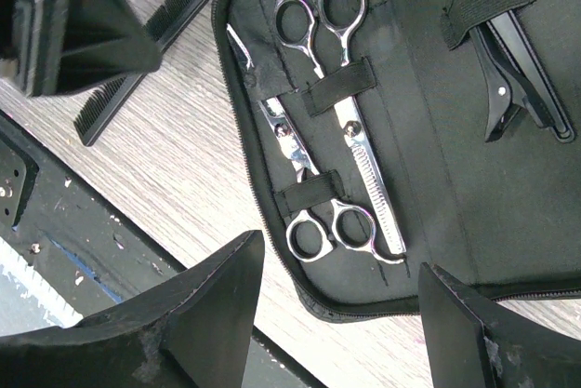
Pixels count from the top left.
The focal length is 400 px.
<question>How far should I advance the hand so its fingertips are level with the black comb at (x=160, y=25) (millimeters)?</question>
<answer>182</answer>
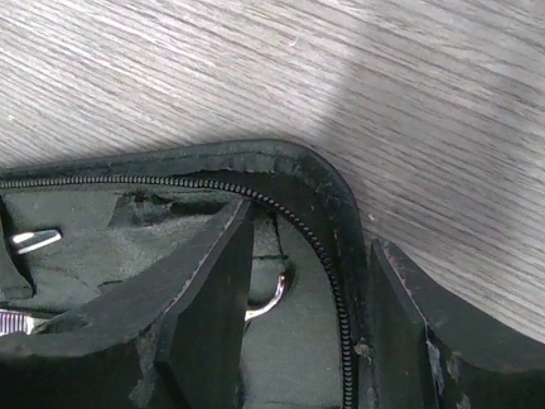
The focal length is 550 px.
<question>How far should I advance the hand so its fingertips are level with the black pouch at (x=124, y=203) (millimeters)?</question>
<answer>25</answer>
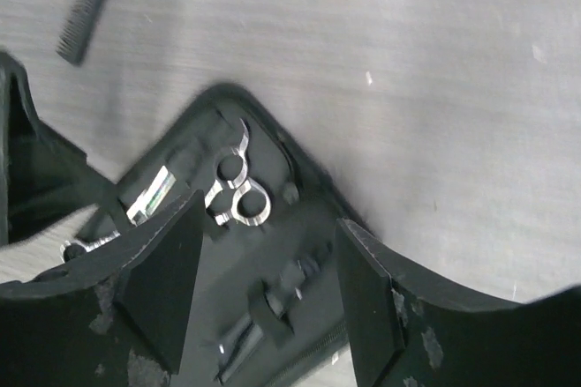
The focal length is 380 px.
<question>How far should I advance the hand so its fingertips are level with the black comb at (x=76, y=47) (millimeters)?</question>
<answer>184</answer>
